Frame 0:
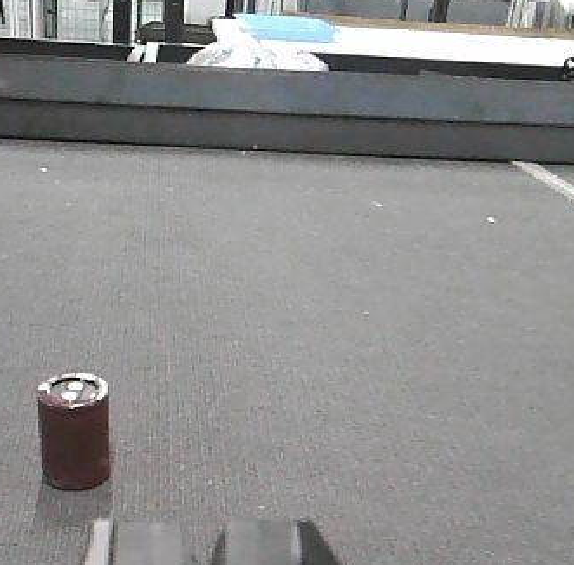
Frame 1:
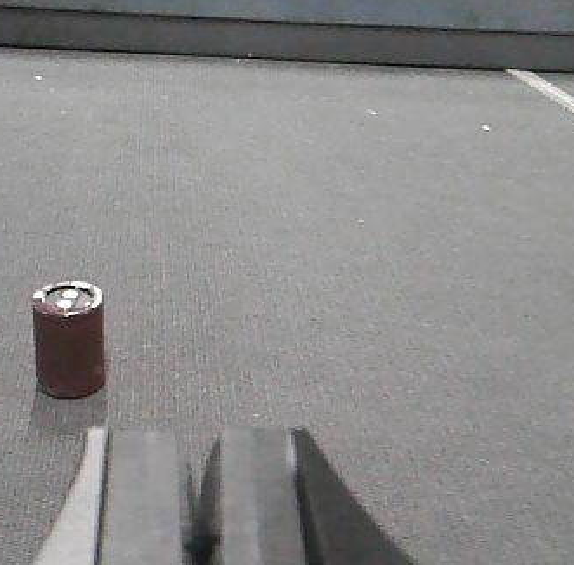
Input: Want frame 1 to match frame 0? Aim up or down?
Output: up
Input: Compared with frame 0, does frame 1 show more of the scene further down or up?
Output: down
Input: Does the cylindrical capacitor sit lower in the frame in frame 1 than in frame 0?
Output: no
